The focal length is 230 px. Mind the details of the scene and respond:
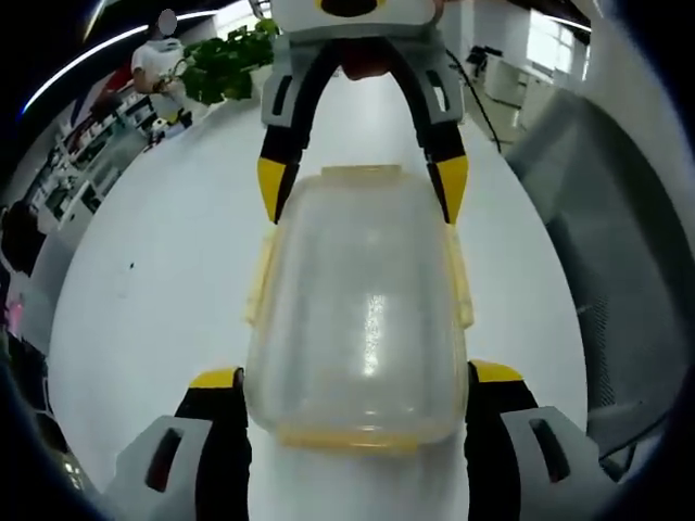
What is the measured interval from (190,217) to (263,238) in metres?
0.152

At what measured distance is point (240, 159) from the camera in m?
0.336

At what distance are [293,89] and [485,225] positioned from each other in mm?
223

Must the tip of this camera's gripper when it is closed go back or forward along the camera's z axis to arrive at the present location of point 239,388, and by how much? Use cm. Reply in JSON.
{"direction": "back", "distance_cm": 1.8}

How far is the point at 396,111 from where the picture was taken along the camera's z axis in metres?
0.384

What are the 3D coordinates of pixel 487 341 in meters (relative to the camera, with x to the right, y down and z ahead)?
(0.110, 0.066, 0.159)

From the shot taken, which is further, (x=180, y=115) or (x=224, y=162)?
(x=180, y=115)

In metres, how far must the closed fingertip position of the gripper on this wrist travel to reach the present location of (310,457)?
0.135

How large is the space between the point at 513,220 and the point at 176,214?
47.5 centimetres

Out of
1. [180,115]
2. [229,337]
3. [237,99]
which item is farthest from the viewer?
[180,115]

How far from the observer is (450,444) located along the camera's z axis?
0.120 metres

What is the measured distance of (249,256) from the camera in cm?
22.3

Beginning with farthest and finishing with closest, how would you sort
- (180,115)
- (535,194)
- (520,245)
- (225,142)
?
(180,115) → (225,142) → (535,194) → (520,245)

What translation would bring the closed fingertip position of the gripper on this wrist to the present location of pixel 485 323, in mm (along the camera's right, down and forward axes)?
(115, 3, 43)

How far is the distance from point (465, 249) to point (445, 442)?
0.576 ft

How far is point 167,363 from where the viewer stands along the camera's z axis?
0.163 m

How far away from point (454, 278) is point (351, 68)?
0.566 feet

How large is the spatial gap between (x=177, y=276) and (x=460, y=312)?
0.981 feet

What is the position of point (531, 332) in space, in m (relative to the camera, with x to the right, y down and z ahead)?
(0.162, 0.065, 0.156)

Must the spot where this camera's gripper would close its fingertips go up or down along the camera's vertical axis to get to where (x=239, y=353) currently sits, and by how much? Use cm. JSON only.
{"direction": "down", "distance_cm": 2.9}

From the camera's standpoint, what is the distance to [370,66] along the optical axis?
111 mm

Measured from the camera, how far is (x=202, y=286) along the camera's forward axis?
209 millimetres

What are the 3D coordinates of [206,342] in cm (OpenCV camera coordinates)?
(-13.9, 7.7, 17.6)

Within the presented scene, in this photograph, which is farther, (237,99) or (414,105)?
(237,99)

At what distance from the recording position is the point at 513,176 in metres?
0.264

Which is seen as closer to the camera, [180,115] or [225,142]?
[225,142]

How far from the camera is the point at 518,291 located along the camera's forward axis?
0.583ft
